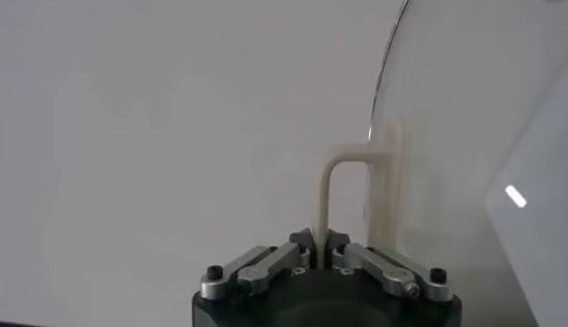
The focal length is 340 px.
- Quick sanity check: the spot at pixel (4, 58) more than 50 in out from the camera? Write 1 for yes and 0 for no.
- 0
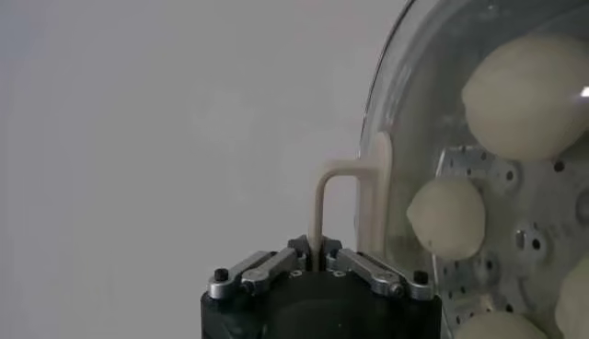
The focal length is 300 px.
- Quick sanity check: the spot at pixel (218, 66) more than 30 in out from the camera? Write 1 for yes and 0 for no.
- 0
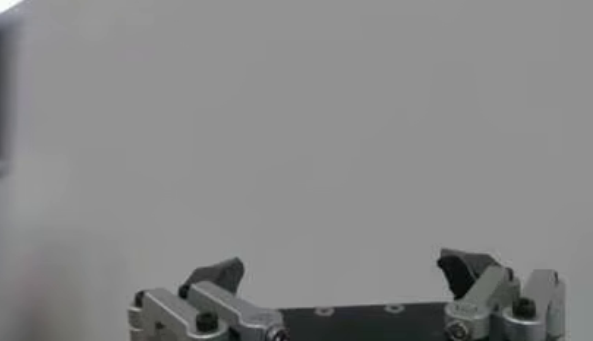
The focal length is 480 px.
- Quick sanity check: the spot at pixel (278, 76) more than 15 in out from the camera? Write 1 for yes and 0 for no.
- 1
